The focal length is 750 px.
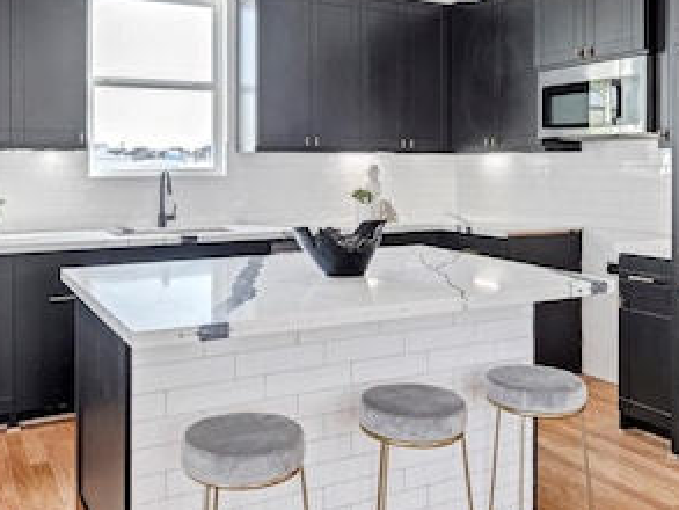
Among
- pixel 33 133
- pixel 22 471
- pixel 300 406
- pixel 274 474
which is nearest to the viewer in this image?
pixel 274 474

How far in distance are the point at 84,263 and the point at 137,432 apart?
2.07 m

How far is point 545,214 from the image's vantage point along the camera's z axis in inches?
208

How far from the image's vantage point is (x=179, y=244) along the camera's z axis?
437 centimetres

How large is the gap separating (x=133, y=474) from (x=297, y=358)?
0.60m

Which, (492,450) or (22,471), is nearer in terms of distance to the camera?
(492,450)

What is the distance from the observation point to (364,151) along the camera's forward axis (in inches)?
211

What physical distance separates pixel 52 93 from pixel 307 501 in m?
2.91

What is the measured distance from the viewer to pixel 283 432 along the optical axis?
6.95 ft

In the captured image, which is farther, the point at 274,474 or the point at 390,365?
the point at 390,365

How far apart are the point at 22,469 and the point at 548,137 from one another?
3427 millimetres

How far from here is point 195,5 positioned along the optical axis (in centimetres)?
497

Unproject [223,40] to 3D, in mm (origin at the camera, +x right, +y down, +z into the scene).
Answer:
(-805, -1489, 5062)

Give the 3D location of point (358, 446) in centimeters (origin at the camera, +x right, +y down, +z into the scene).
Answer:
(6, 63, 261)

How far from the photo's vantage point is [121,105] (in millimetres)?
4749

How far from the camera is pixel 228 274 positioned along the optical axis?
2689 millimetres

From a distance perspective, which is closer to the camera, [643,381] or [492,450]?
[492,450]

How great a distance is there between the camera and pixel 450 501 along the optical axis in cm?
284

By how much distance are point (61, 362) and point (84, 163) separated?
1.24m

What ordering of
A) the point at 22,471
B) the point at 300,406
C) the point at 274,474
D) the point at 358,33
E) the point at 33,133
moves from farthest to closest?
1. the point at 358,33
2. the point at 33,133
3. the point at 22,471
4. the point at 300,406
5. the point at 274,474

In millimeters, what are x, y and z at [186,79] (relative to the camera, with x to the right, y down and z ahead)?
(-1041, -1191, 4977)

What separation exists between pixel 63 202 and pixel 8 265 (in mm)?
778

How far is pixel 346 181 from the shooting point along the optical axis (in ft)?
18.5
